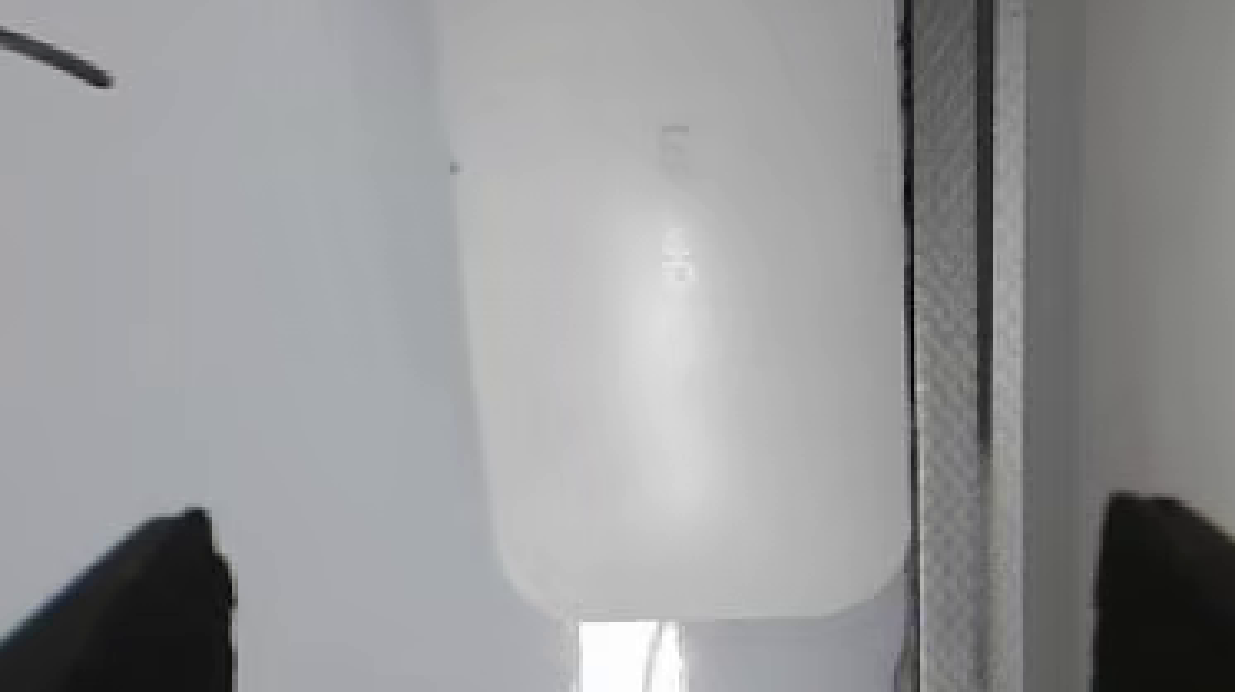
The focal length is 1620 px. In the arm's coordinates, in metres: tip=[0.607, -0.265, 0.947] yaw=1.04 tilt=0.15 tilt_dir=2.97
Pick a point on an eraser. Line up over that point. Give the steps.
Eraser: pixel (670, 153)
Spot straight below the gripper: (680, 227)
Offset right in the image: about -0.002 m
Offset up in the image: about 0.011 m
Image right, in the arm's axes = (cos(yaw), sin(yaw)) = (cos(1.04), sin(1.04)) = (0.506, 0.862)
Image up, in the arm's axes = (-sin(yaw), cos(yaw)) = (-0.862, 0.506)
Move = offset right * image right + offset up * image up = -0.002 * (0.506, 0.862) + 0.011 * (-0.862, 0.506) = (-0.010, 0.004) m
Goal = tip + move = (0.607, -0.265) + (-0.010, 0.004) = (0.597, -0.261) m
Length of the move = sqrt((-0.010)^2 + 0.004^2) = 0.011 m
Lined up already (within 0.02 m)? 0.011 < 0.02, so yes
